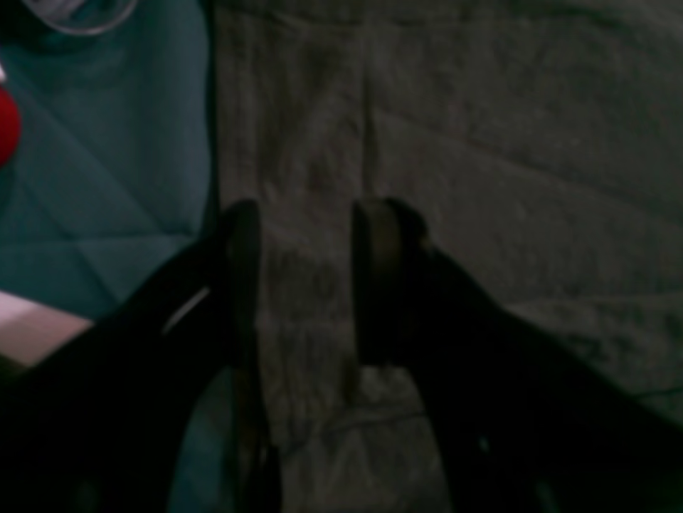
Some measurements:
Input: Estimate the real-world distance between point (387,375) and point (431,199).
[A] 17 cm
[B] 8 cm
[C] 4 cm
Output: [B] 8 cm
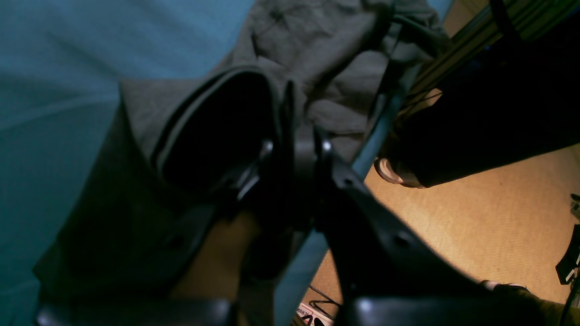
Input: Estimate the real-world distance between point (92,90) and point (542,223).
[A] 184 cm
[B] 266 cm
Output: [A] 184 cm
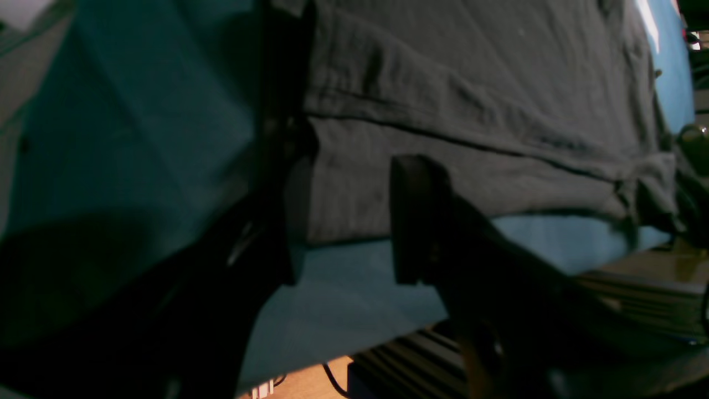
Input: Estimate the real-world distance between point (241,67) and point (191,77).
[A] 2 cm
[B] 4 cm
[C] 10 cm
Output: [A] 2 cm
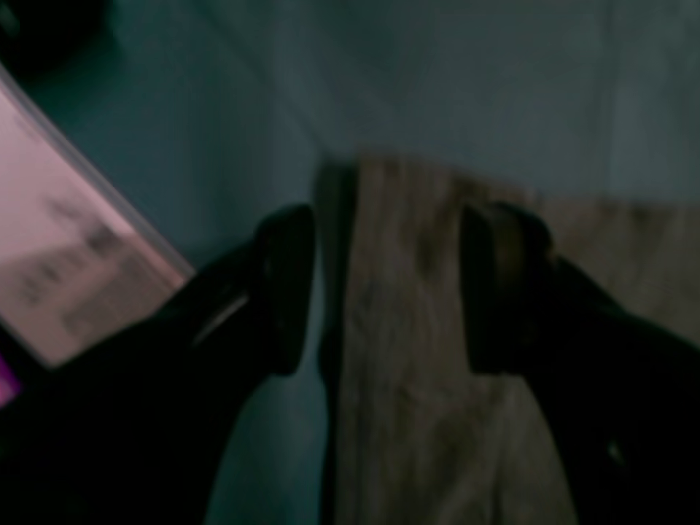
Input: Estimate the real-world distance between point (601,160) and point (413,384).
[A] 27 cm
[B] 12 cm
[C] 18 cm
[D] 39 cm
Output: [B] 12 cm
